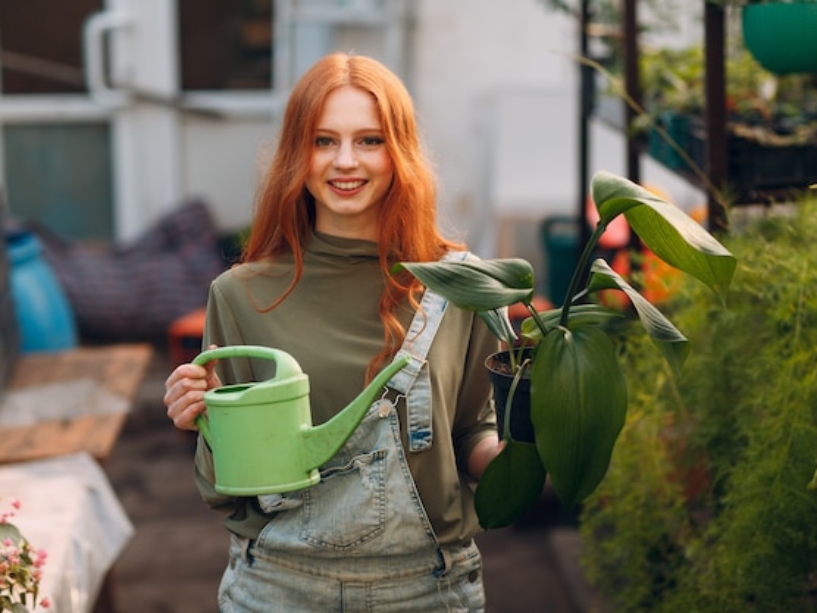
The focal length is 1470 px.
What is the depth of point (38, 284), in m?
4.71
